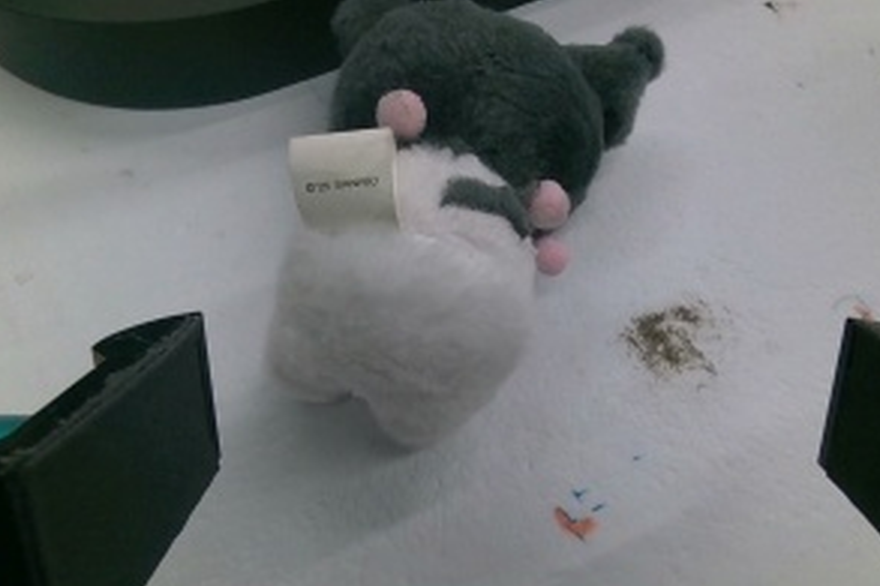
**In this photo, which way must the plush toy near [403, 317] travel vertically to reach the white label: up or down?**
Up

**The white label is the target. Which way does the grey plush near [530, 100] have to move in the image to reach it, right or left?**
Left

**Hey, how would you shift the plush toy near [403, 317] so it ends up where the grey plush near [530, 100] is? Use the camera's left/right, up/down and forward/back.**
0.9 inches right; 1.7 inches up; 1.1 inches forward

